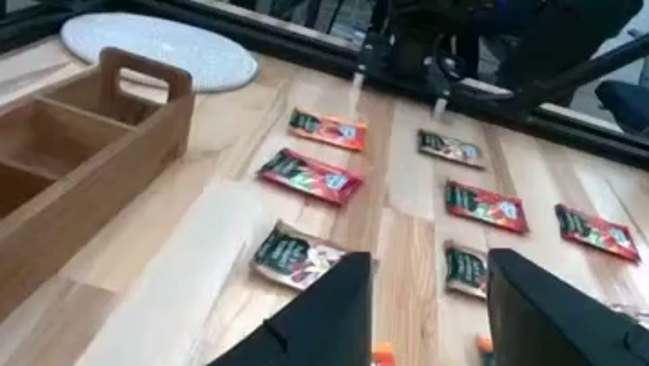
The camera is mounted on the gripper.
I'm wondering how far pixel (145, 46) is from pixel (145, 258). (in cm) 35.4 cm
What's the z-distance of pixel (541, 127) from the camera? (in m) 0.747 m
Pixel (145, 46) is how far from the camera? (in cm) 64.1 cm
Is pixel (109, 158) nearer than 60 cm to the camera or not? yes
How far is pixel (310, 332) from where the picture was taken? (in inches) 2.9 in
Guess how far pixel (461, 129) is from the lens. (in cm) 69.4 cm
